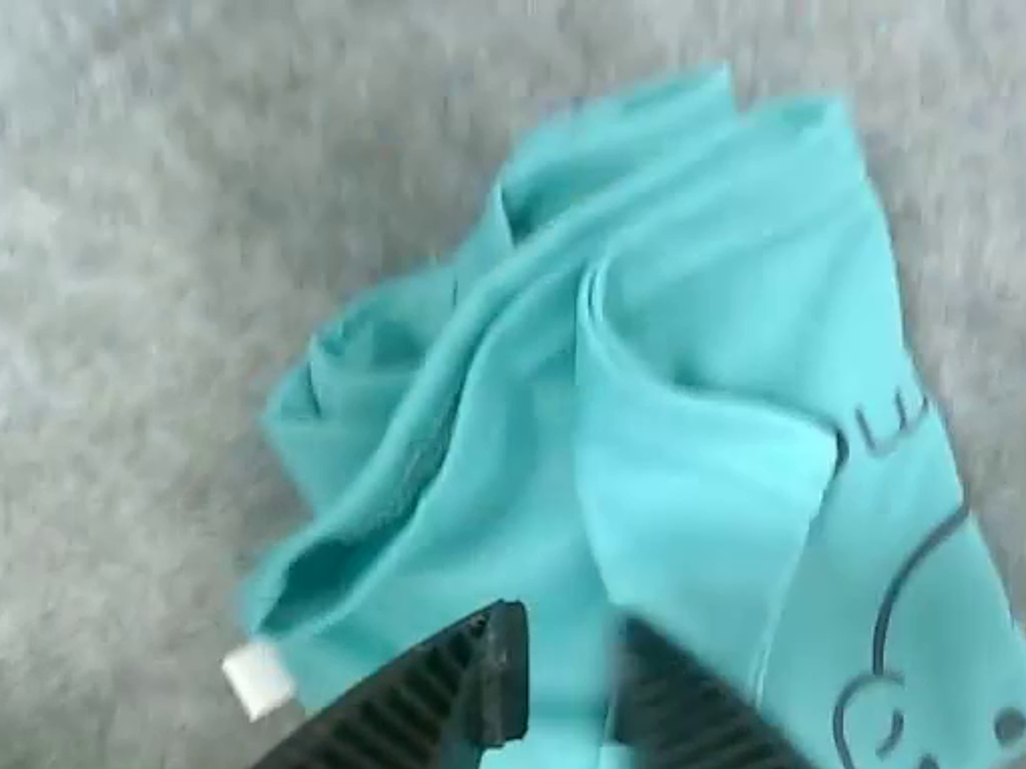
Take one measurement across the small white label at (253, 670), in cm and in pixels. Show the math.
Real size ~ 1.8 cm
Opposite edges: (240, 646), (275, 709)
Apparent size = sqrt((275 - 240)**2 + (709 - 646)**2) = 72 px
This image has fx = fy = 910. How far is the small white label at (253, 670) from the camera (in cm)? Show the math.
Distance = focal length * real size / apparent size = 910 * 1.8 / 72 = 22.8 cm
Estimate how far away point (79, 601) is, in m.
0.218
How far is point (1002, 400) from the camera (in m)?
0.225
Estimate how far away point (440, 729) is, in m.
0.106
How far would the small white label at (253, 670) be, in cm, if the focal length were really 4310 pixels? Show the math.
Distance = focal length * real size / apparent size = 4310 * 1.8 / 72 = 107.8 cm
